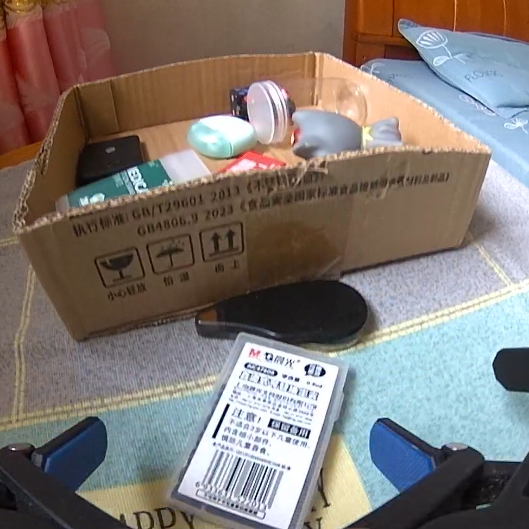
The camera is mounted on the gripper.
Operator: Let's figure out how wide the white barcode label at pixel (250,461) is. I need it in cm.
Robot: 4.6 centimetres.
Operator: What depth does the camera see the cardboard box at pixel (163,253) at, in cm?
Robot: 17.9 centimetres.
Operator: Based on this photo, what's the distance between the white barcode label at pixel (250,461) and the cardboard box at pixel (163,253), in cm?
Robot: 9.8 centimetres.
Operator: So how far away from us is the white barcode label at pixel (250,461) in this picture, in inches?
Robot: 6.1 inches.
